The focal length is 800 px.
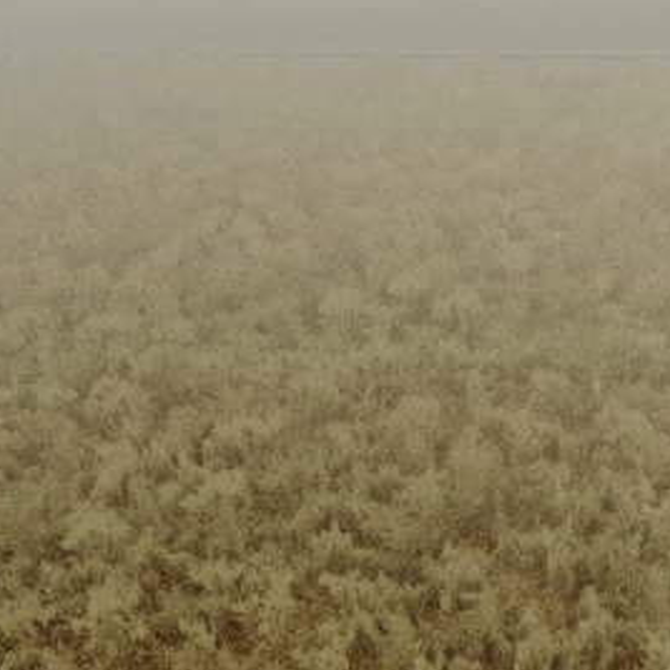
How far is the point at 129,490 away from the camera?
7.51 m

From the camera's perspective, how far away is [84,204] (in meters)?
14.9

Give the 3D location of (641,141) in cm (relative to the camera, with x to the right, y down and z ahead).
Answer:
(524, -316, 1499)

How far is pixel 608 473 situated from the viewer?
7.25 metres

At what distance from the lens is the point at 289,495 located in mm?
6895

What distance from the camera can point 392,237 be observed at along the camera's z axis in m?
12.1

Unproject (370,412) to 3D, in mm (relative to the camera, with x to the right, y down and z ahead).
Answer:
(361, 851, 8451)

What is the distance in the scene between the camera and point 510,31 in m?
23.9

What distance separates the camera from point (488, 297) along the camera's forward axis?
10.6m

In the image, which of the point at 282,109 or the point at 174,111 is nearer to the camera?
the point at 282,109

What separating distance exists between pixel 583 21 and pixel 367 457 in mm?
19704

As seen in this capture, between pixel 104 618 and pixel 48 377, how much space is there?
4.26 metres

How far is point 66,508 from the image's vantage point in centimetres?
752

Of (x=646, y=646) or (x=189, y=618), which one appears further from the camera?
(x=189, y=618)

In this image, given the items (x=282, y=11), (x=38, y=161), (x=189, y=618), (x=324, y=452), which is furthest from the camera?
(x=282, y=11)

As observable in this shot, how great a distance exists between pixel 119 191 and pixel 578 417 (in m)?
10.1

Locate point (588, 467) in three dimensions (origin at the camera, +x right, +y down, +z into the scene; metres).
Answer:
(2.32, 1.25, 7.38)

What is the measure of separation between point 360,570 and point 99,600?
2134 mm

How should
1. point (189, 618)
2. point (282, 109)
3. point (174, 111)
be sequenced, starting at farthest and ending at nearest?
point (174, 111) > point (282, 109) > point (189, 618)

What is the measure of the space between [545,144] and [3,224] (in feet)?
30.7

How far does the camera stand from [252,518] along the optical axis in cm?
724

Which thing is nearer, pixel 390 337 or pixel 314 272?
pixel 390 337

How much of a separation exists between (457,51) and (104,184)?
37.3 ft
